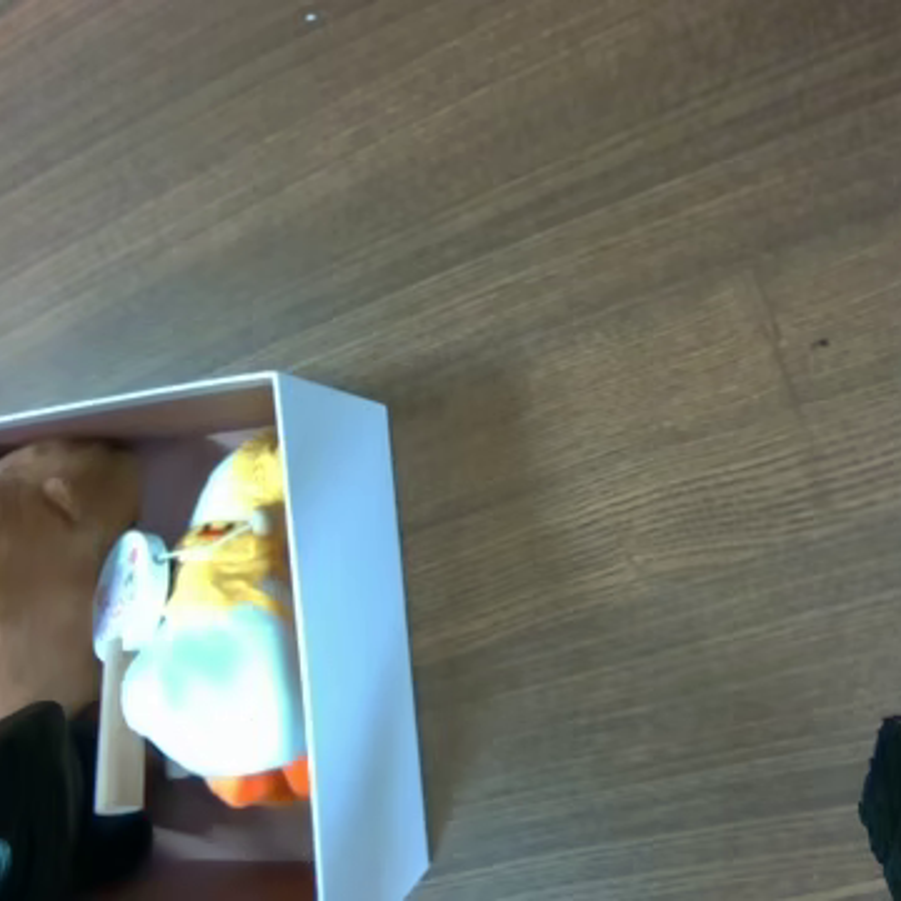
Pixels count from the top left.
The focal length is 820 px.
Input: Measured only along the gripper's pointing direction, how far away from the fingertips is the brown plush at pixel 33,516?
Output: 18.3 centimetres
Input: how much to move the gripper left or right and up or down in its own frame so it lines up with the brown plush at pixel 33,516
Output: 16.5 centimetres left, then 7.3 centimetres down
